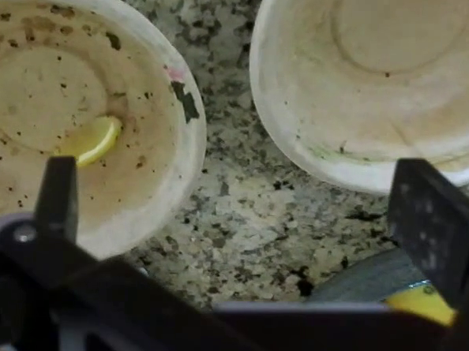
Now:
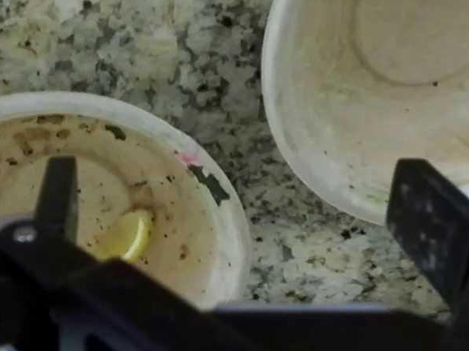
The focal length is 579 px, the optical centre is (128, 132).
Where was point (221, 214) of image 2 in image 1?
[187, 130]
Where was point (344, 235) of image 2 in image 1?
[276, 186]
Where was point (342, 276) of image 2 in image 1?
[263, 221]
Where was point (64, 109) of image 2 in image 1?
[83, 1]
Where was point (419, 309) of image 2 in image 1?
[317, 267]
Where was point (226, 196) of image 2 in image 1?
[196, 115]
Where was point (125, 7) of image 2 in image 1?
out of view
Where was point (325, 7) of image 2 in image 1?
out of view
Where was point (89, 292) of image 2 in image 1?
on the gripper
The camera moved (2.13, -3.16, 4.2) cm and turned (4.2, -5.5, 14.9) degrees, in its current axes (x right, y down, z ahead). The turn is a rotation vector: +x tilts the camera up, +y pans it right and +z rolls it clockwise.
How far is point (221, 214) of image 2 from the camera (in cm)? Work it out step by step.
Match in image 1: (187, 130)
Lens distortion: small
Without the rotation = (187, 130) rotated by (-4.2, 5.5, -14.9) degrees = (246, 150)
Shift in y = 150 - 214 = -64 px
Pixels from centre = 150 - 132 = 18 px
Depth = (focal length * move down - pixels from centre * move ahead) / shift = (579 * (-3.16) - 18 * 4.2) / (-64) = (-1829.64 - 75.6) / (-64) = -1905.24 / (-64) = 29.8 cm
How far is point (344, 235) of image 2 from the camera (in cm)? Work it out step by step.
Match in image 1: (276, 186)
Lens distortion: small
Without the rotation = (276, 186) rotated by (-4.2, 5.5, -14.9) degrees = (353, 182)
Shift in y = 182 - 235 = -53 px
Pixels from centre = 182 - 132 = 50 px
Depth = (focal length * move down - pixels from centre * move ahead) / shift = (579 * (-3.16) - 50 * 4.2) / (-53) = (-1829.64 - 210) / (-53) = -2039.64 / (-53) = 38.5 cm
